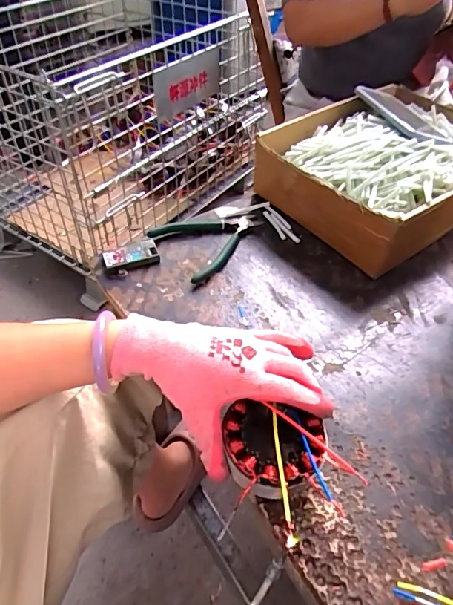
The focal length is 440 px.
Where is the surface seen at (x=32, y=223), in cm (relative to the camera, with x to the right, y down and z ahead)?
(-54.4, -22.3, 122.8)

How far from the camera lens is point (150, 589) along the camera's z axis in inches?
31.55

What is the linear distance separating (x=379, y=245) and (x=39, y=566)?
46.3 centimetres

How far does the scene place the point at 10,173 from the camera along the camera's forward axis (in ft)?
4.055

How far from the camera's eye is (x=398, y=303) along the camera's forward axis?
1.713ft

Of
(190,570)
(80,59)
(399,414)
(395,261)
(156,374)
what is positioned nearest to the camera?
(156,374)

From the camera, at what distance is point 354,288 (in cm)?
53.0

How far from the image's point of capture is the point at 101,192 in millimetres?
1015

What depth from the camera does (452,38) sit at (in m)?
0.752

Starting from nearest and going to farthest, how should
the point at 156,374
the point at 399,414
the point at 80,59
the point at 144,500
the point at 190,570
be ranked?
the point at 156,374 < the point at 399,414 < the point at 144,500 < the point at 190,570 < the point at 80,59

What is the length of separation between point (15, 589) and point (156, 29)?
168.5 cm

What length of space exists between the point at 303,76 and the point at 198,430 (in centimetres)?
92.9

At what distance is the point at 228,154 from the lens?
1.414m

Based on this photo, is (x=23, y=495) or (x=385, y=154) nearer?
(x=23, y=495)

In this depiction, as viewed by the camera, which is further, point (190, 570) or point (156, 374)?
point (190, 570)

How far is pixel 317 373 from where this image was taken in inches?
17.90

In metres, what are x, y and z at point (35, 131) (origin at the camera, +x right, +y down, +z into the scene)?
(-0.492, -0.441, 1.115)

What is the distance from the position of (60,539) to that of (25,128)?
3.384 ft

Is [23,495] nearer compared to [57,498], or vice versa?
[23,495]

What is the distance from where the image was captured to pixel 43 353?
14.05 inches

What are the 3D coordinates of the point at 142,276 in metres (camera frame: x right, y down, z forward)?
(-0.102, -0.032, 0.538)

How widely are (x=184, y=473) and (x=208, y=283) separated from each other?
357mm

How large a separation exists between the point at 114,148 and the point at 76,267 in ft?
1.850
